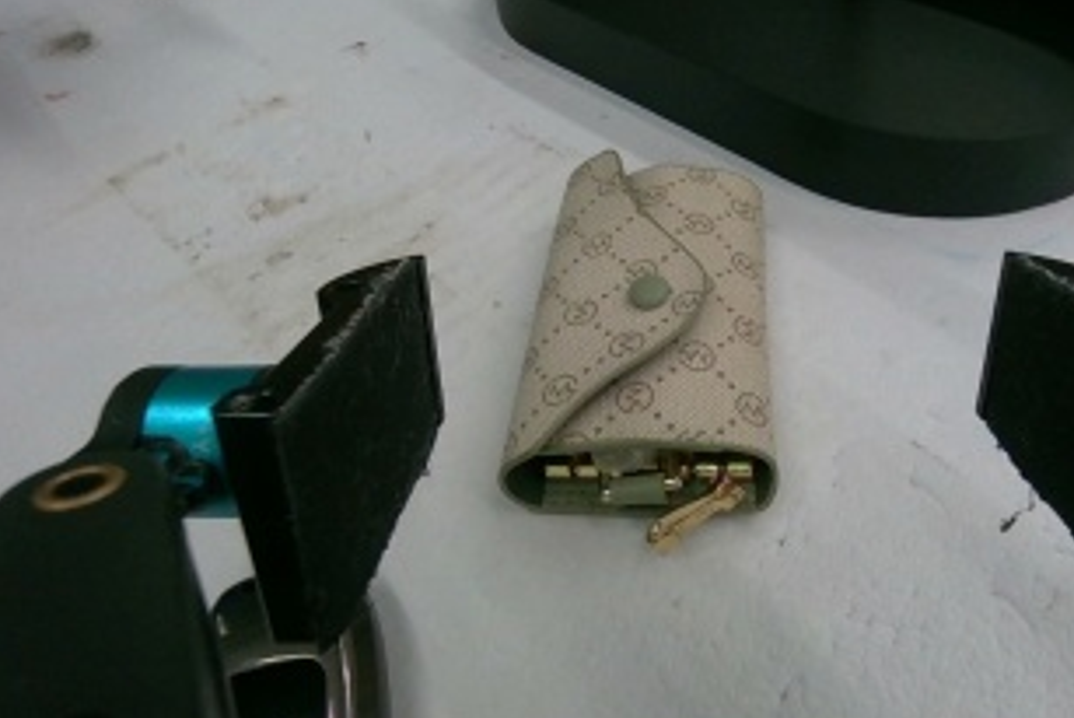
How wide is the beige key pouch, for grasping purposes (millimetres)? A rough figure will do. Return JSON.

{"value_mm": 59}

